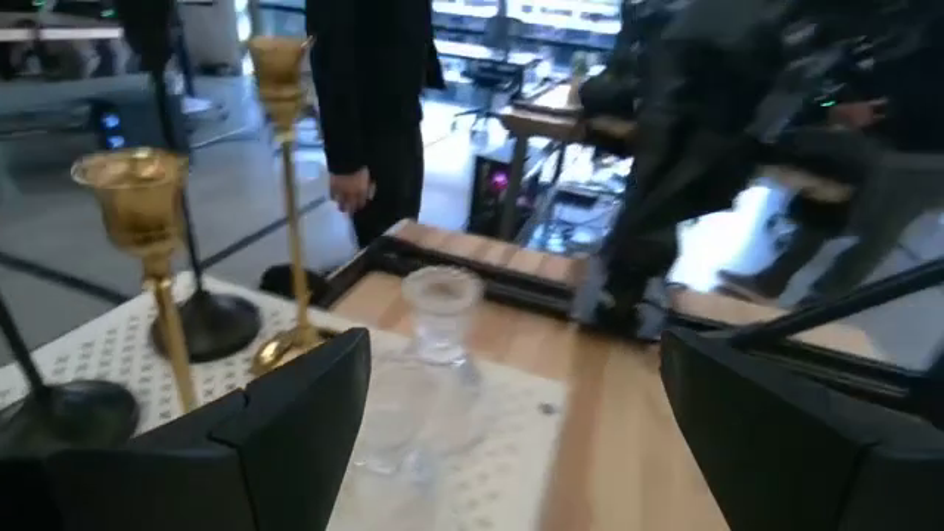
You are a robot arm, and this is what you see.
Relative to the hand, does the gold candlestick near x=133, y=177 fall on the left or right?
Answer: In this image, the gold candlestick near x=133, y=177 sits on the gripper's left.
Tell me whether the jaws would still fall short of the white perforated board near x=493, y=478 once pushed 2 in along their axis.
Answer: yes
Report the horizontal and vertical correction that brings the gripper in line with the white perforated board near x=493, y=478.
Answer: The in-plane displacement between the gripper axis and the white perforated board near x=493, y=478 amounts to 0.0 in to the left and 5.5 in down.
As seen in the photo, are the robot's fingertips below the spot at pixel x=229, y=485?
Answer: No.
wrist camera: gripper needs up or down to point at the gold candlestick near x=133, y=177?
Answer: In the camera picture, the jaws need to travel toward the gold candlestick near x=133, y=177 by going up.
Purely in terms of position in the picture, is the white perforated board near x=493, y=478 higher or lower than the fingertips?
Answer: The white perforated board near x=493, y=478 is lower in the picture.
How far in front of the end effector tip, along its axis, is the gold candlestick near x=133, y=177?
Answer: Along the gripper's pointing direction, the gold candlestick near x=133, y=177 lies ahead of the fingertips by 2.5 in.
